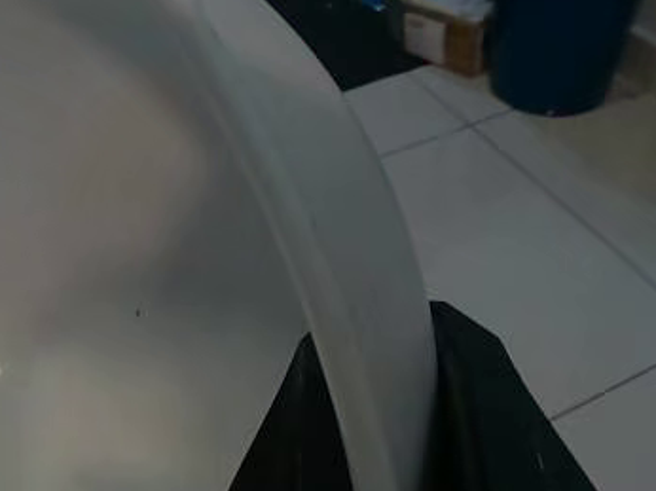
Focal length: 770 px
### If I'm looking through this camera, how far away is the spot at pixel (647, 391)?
The camera is 37.4 inches from the spot at pixel (647, 391).

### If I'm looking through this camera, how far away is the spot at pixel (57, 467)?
The camera is 6.4 inches from the spot at pixel (57, 467).

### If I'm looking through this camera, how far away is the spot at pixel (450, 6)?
The camera is 55.9 inches from the spot at pixel (450, 6).

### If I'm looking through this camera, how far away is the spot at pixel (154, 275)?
The camera is 5.4 inches from the spot at pixel (154, 275).

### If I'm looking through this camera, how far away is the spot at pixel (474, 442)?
The camera is 2.8 inches from the spot at pixel (474, 442).

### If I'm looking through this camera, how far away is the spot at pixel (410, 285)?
The camera is 3.2 inches from the spot at pixel (410, 285).

